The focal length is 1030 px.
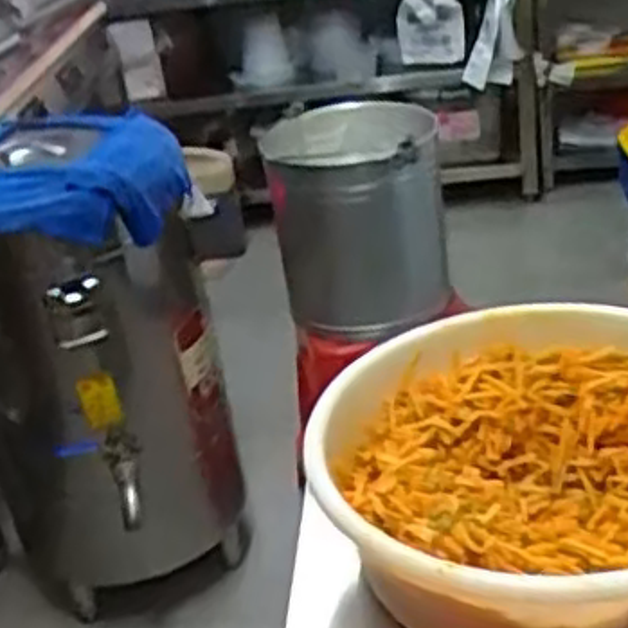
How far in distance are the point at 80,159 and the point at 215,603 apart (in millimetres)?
791

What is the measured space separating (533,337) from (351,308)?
2.805 feet

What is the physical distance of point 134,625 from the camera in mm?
1848

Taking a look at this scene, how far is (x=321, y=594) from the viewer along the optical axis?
86.5cm

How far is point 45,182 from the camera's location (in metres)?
1.62

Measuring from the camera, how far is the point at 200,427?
187.6cm

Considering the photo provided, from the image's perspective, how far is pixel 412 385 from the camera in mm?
874

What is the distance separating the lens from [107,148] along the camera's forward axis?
1712mm

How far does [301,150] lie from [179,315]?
1.179 ft

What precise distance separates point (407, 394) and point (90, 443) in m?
0.91

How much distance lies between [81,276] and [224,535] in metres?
0.63

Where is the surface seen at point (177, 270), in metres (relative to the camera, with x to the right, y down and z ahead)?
(-0.235, -0.074, 1.808)

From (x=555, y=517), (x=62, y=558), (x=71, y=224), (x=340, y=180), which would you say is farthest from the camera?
(x=62, y=558)

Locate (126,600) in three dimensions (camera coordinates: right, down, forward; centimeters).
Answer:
(-33.4, 51.2, 185.0)

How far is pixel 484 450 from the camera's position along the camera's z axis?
81.5 centimetres

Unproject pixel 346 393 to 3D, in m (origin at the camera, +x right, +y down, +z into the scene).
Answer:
(0.027, 0.067, 0.870)

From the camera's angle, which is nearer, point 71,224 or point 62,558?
point 71,224

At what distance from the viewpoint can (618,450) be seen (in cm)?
80.8

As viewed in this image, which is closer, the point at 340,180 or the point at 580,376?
the point at 580,376

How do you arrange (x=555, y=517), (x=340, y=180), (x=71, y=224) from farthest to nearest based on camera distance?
1. (x=340, y=180)
2. (x=71, y=224)
3. (x=555, y=517)

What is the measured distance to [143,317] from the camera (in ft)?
5.70

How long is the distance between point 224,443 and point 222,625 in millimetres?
359

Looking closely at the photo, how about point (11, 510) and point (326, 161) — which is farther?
point (11, 510)
